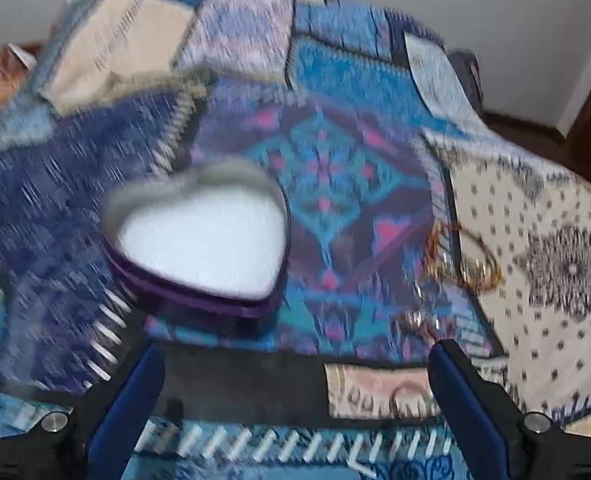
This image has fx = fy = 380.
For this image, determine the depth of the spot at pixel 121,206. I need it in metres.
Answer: 0.181
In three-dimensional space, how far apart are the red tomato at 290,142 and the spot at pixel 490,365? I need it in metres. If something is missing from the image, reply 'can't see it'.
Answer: can't see it
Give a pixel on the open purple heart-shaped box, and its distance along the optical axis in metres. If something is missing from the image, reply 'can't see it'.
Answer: 200,247, 0.180 m
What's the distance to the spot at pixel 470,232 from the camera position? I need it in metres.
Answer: 0.270
